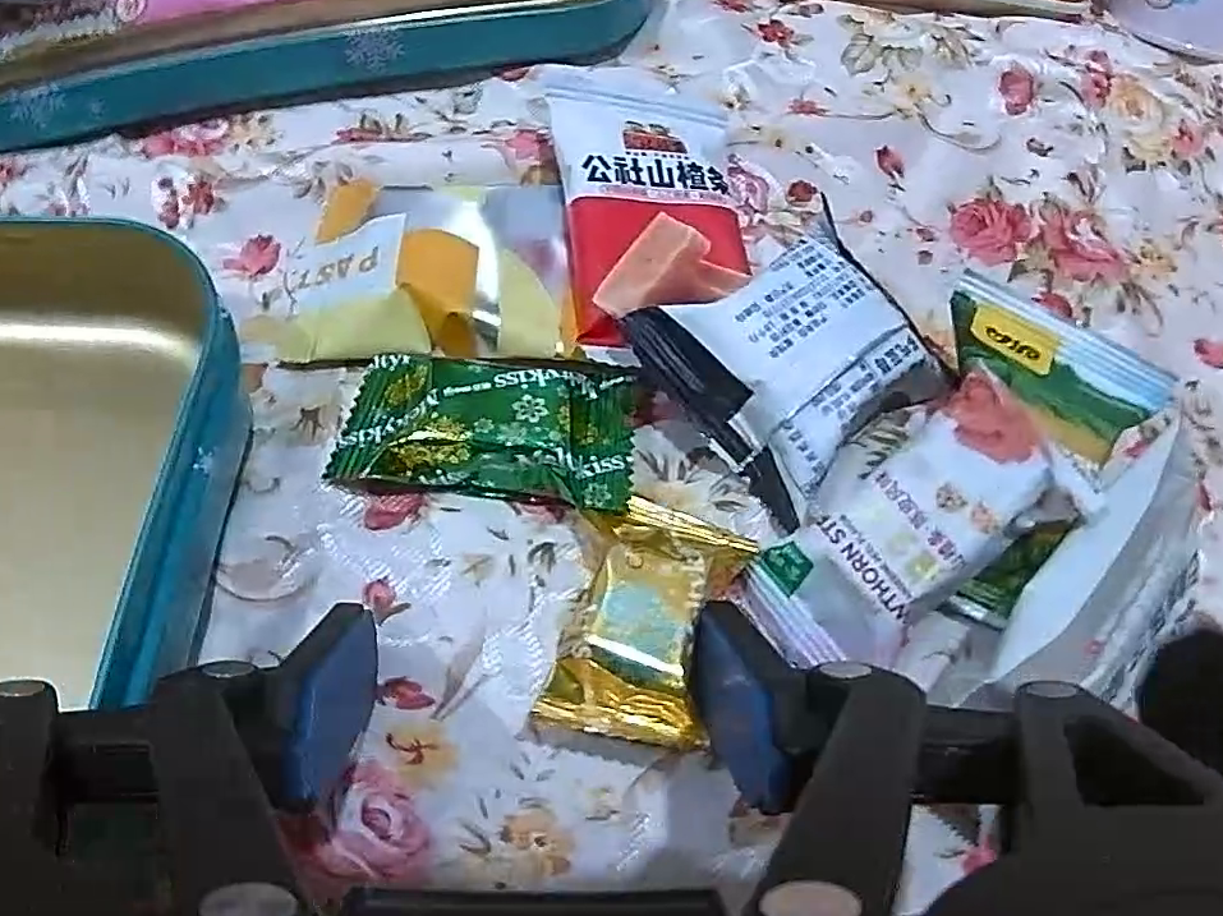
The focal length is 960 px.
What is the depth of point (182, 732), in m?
0.085
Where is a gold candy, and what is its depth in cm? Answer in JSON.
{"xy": [638, 633], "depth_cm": 16.1}
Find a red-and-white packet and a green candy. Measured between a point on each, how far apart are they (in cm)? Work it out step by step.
Red-and-white packet: at (652, 199), depth ≈ 21.1 cm
Green candy: at (486, 442), depth ≈ 17.9 cm
Gap across the image ≈ 6.4 cm
Depth gap = 21.1 − 17.9 = 3.2 cm
Distance = √(gap across the image² + depth gap²) = √(6.4² + 3.2²) = 7.2 cm
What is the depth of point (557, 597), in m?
0.173
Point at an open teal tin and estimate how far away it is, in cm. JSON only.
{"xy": [168, 493], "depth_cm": 14.8}
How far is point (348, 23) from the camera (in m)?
0.250
